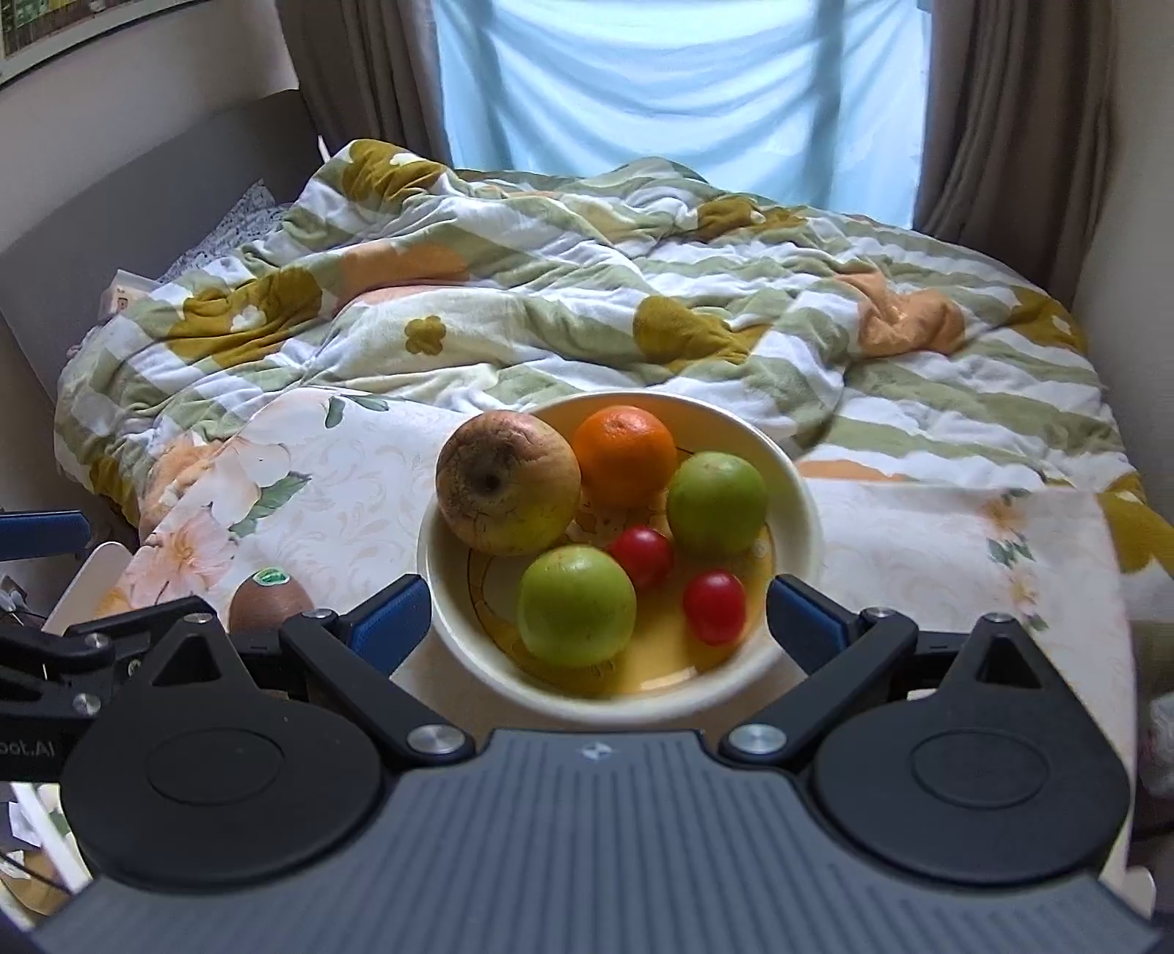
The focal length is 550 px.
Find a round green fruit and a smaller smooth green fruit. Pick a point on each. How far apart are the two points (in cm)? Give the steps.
Round green fruit: at (715, 508), depth ≈ 25.2 cm
Smaller smooth green fruit: at (577, 597), depth ≈ 21.3 cm
Difference across the image ≈ 7.1 cm
Depth difference = 25.2 - 21.3 = 3.9 cm
Distance = √(difference across the image² + depth difference²) = √(7.1² + 3.9²) = 8.1 cm
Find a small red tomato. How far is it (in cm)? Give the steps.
Location: (715, 597)
Edge pixels: (684, 609), (745, 606)
Span in pixels = √((745 - 684)² + (609 - 606)²) = 61 px
Real span ≈ 2.7 cm
Depth = focal length × real span / span in pixels = 550 × 2.7 / 61 = 24.3 cm
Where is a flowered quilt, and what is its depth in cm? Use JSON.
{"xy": [886, 352], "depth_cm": 68.4}
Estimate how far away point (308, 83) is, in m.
1.17
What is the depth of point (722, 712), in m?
0.22
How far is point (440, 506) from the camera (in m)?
0.26
